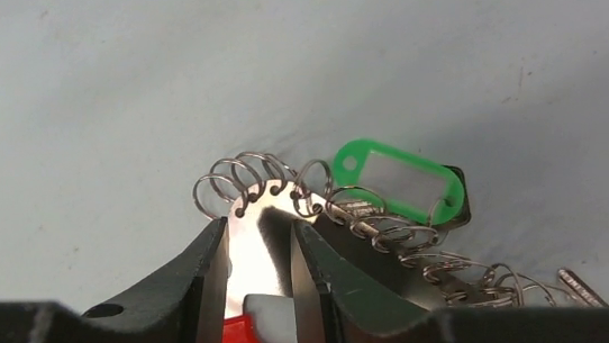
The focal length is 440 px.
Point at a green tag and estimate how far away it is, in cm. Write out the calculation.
Position in the image: (416, 187)
Edge pixels: (336, 156), (462, 207)
Apparent size = sqrt((462 - 336)^2 + (207 - 156)^2) = 136 px
Physical size: about 5.0 cm
Distance from the camera = focal length * physical size / apparent size = 440 * 5.0 / 136 = 16.2 cm
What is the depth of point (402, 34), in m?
0.169
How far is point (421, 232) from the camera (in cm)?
16.3
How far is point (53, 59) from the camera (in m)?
0.216
